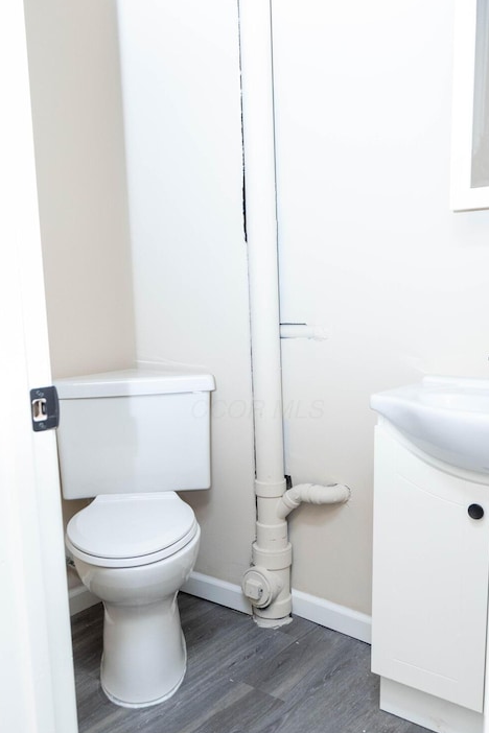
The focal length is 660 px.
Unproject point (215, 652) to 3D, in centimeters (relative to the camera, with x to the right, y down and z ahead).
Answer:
(-9, 86, 195)

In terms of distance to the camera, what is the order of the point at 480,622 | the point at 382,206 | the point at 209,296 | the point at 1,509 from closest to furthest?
the point at 1,509 < the point at 480,622 < the point at 382,206 < the point at 209,296

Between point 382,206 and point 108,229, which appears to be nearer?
point 382,206

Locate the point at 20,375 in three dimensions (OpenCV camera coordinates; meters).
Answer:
(-0.27, 0.01, 0.79)

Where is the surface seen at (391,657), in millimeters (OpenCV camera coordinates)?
(362, 717, 1581)

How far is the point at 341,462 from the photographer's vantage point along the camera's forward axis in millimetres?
1966

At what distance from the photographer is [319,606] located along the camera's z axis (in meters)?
2.06

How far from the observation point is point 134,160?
7.58ft

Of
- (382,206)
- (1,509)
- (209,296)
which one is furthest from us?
(209,296)

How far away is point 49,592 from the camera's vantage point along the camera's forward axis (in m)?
0.83

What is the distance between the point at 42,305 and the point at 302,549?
150 centimetres

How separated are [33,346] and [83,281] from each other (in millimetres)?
1464

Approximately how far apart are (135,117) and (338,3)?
782 millimetres

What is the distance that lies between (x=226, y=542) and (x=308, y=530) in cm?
33

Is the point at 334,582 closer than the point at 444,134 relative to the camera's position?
No

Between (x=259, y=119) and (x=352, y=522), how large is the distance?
3.97ft

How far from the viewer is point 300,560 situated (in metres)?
2.10

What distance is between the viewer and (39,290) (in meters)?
0.81

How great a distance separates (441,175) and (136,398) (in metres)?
1.04

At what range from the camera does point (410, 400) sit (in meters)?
1.45

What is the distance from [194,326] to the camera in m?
2.21

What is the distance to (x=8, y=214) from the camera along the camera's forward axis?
2.53ft

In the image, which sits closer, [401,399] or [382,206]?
[401,399]
